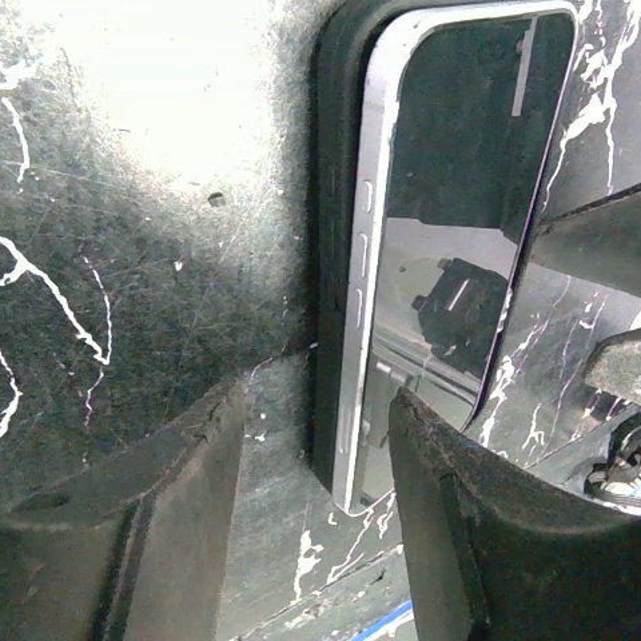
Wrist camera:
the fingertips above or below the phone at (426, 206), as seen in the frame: Below.
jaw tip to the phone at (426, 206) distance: 5 centimetres.
